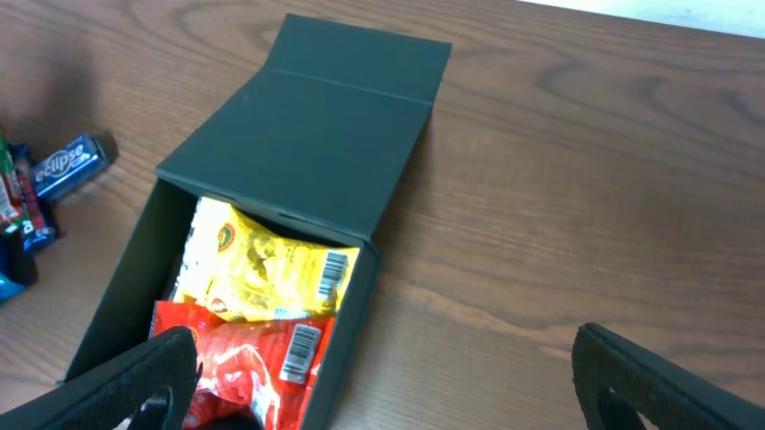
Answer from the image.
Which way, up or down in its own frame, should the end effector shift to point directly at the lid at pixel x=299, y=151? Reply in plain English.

Move down.

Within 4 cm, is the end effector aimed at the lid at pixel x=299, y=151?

nope

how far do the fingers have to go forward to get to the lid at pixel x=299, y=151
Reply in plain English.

27.1 cm in the pointing direction.

